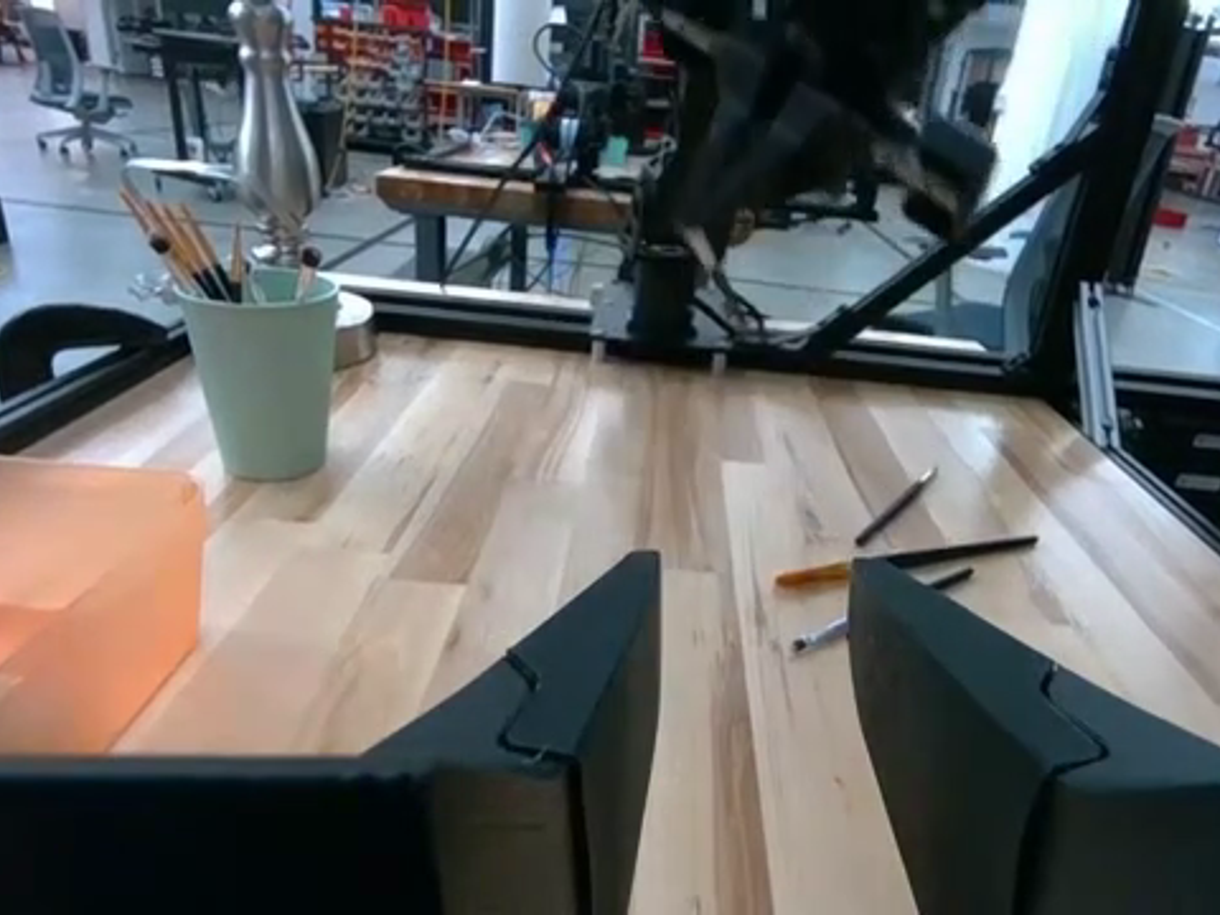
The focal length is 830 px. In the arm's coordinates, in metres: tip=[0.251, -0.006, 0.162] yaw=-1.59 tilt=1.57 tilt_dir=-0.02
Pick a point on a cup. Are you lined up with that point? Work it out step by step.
Cup: pixel (265, 369)
Spot straight below the gripper: below the picture
Offset right in the picture ≈ -0.234 m
Offset up in the picture ≈ 0.336 m
Picture right, in the arm's axes = (cos(yaw), sin(yaw)) = (cos(-1.59), sin(-1.59)) = (-0.019, -1.000)
Picture up, in the arm's axes = (-sin(yaw), cos(yaw)) = (1.000, -0.019)
Move = offset right × picture right + offset up × picture up = -0.234 × (-0.019, -1.000) + 0.336 × (1.000, -0.019) = (0.340, 0.228) m
New position = tip + move = (0.251, -0.006) + (0.340, 0.228) = (0.591, 0.222) m
Distance to move = √(0.340² + 0.228²) = 0.409 m
Lined up (within 0.02 m)? 0.409 ≥ 0.02, so no
